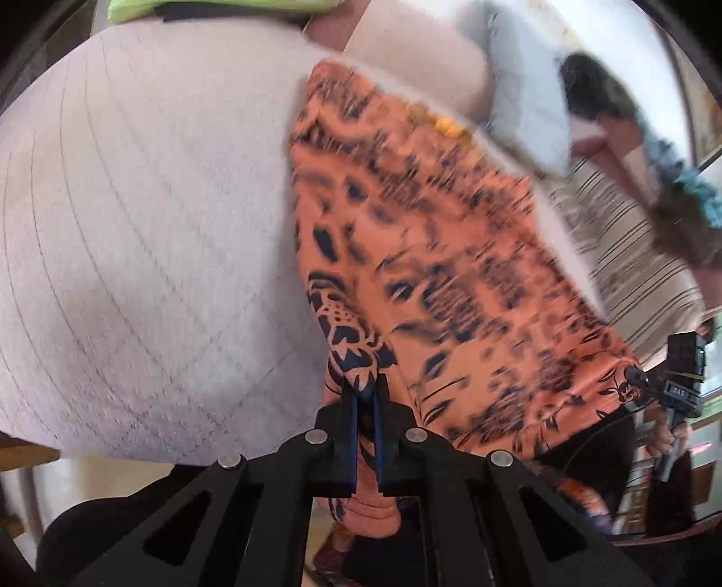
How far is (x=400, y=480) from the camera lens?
2.51 inches

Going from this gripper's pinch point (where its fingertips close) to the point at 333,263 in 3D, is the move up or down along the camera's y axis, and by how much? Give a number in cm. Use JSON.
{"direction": "up", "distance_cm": 6.7}

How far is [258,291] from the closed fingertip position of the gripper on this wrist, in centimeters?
10.2

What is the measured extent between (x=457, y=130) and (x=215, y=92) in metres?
0.43

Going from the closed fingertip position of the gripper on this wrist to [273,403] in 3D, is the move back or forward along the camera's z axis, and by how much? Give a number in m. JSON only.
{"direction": "forward", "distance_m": 0.035}

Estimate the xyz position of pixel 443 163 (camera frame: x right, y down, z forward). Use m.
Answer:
(0.121, -0.214, 0.352)

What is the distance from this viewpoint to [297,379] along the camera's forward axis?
177 millimetres

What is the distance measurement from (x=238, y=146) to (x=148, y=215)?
113 millimetres

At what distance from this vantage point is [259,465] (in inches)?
2.62

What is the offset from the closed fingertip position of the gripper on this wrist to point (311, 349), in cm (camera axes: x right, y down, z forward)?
(-3.4, -0.7, 5.8)

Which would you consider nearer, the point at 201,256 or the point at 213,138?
the point at 201,256

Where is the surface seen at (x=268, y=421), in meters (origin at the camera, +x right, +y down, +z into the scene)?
(-0.059, 0.070, 0.159)

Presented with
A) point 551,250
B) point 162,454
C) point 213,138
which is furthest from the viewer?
point 551,250

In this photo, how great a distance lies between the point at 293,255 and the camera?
0.676 feet

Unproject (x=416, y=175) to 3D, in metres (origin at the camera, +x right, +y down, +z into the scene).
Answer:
(0.068, -0.164, 0.306)

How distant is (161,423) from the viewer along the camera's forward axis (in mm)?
127

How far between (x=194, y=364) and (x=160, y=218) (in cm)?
11.6

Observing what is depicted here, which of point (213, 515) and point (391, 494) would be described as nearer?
point (213, 515)

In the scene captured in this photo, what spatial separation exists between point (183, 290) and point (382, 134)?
11.58 inches

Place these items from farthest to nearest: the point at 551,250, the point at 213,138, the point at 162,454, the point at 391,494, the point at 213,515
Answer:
the point at 551,250
the point at 213,138
the point at 162,454
the point at 391,494
the point at 213,515

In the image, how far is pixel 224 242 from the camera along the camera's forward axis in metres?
0.18

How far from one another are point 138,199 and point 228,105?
167 mm

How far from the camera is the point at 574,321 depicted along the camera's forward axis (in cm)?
34.3

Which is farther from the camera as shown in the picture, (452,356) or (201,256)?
(452,356)

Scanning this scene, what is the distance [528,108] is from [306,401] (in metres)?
0.82

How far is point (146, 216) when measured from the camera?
0.16 m

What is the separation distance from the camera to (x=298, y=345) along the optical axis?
0.19 meters
